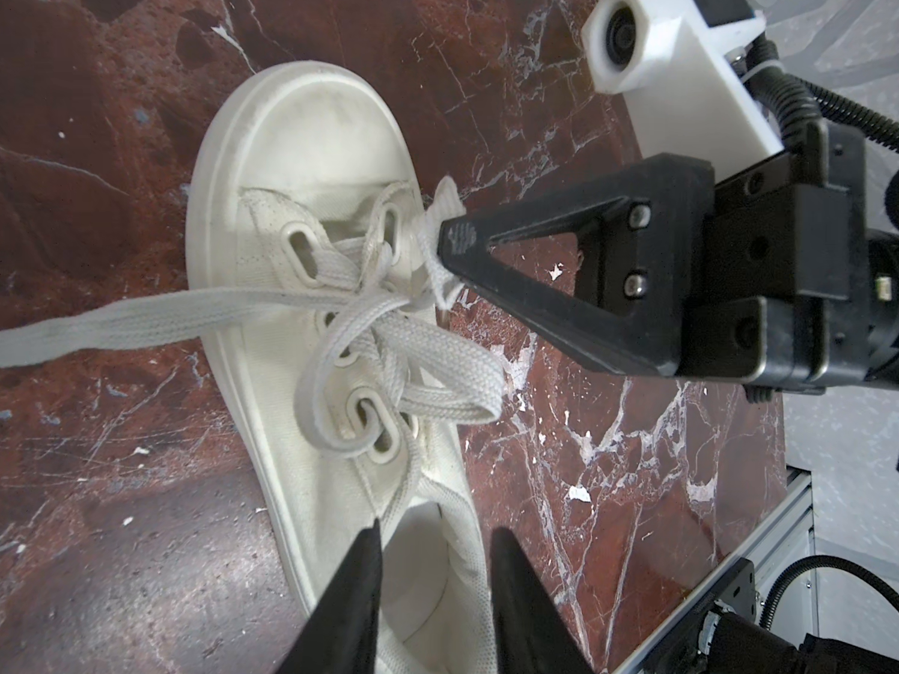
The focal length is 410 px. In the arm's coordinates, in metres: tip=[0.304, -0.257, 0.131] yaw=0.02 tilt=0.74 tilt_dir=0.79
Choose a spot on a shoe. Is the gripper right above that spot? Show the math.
Shoe: at (319, 280)
Where the gripper would land: (364, 497)
Gap right in the picture ≈ -0.006 m
Gap up in the picture ≈ 0.066 m
Picture right, in the arm's axes = (cos(yaw), sin(yaw)) = (cos(0.02), sin(0.02)) = (1.000, 0.020)
Picture up, in the arm's axes = (-sin(yaw), cos(yaw)) = (-0.020, 1.000)
Move = gap right × picture right + gap up × picture up = -0.006 × (1.000, 0.020) + 0.066 × (-0.020, 1.000) = (-0.007, 0.066) m
Target = tip + move = (0.304, -0.257) + (-0.007, 0.066) = (0.297, -0.191) m
Length of the move = √((-0.007)² + 0.066²) = 0.066 m
Lined up (within 0.02 m)? 0.066 ≥ 0.02, so no
